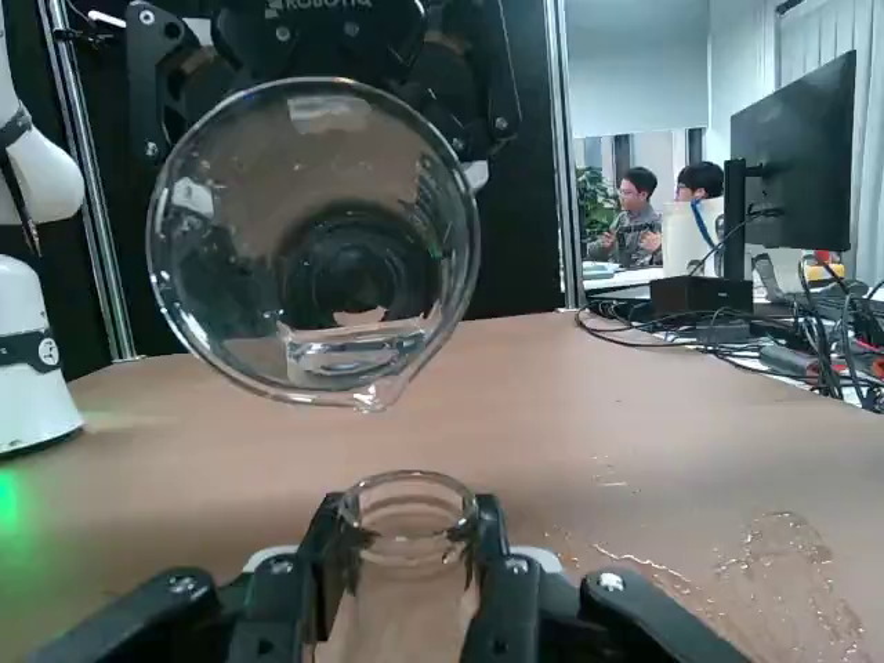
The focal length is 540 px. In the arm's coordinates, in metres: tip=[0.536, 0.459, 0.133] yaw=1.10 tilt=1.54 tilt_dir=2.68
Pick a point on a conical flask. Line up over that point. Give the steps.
Conical flask: pixel (412, 514)
Spot straight below the gripper: (414, 520)
Offset right in the picture ≈ 0.000 m
Offset up in the picture ≈ 0.001 m
Picture right, in the arm's axes = (cos(yaw), sin(yaw)) = (cos(1.10), sin(1.10)) = (0.454, 0.891)
Picture up, in the arm's axes = (-sin(yaw), cos(yaw)) = (-0.891, 0.454)
Move = offset right × picture right + offset up × picture up = 0.000 × (0.454, 0.891) + 0.001 × (-0.891, 0.454) = (-0.001, 0.000) m
Goal = tip + move = (0.536, 0.459) + (-0.001, 0.000) = (0.535, 0.459) m
Length of the move = √((-0.001)² + 0.000²) = 0.001 m
Lined up before moving (within 0.02 m)? 0.001 < 0.02, so yes
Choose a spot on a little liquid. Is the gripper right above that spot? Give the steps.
Little liquid: pixel (354, 352)
Spot straight below the gripper: (414, 520)
Offset right in the picture ≈ -0.022 m
Offset up in the picture ≈ 0.053 m
Picture right, in the arm's axes = (cos(yaw), sin(yaw)) = (cos(1.10), sin(1.10)) = (0.454, 0.891)
Picture up, in the arm's axes = (-sin(yaw), cos(yaw)) = (-0.891, 0.454)
Move = offset right × picture right + offset up × picture up = -0.022 × (0.454, 0.891) + 0.053 × (-0.891, 0.454) = (-0.057, 0.004) m
Goal = tip + move = (0.536, 0.459) + (-0.057, 0.004) = (0.479, 0.463) m
Length of the move = √((-0.057)² + 0.004²) = 0.057 m
Lined up (within 0.02 m)? 0.057 ≥ 0.02, so no
